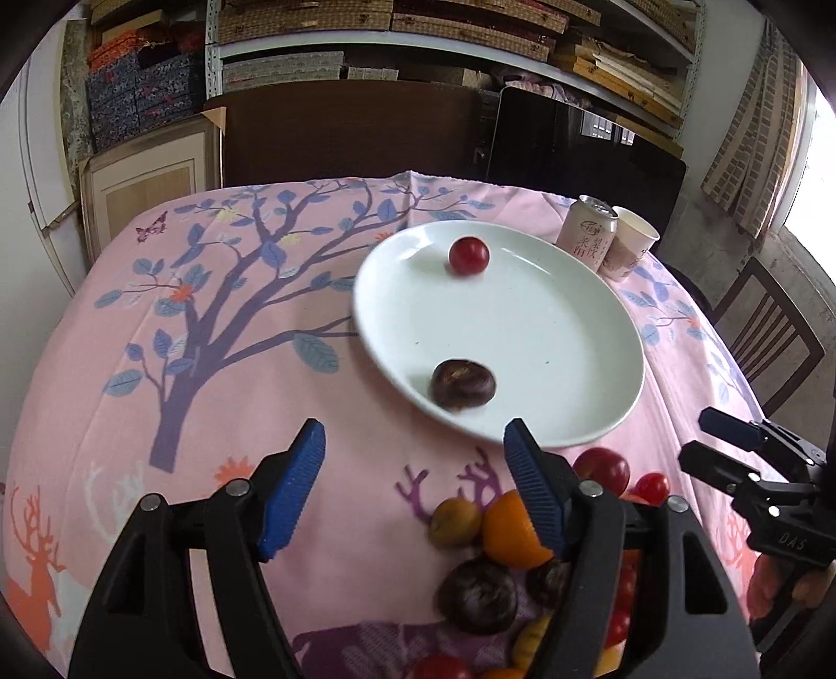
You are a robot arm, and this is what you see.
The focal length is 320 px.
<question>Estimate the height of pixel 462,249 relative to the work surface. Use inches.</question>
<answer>Its height is 1.2 in.</answer>
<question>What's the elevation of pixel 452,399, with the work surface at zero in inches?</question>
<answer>It's 0.9 in up.</answer>
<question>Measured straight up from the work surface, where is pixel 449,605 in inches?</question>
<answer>It's 0.7 in up.</answer>
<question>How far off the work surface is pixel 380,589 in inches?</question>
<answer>It's 0.0 in up.</answer>
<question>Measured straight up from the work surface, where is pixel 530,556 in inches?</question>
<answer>It's 1.3 in up.</answer>
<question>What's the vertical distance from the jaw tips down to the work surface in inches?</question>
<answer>The tips are 2.7 in up.</answer>
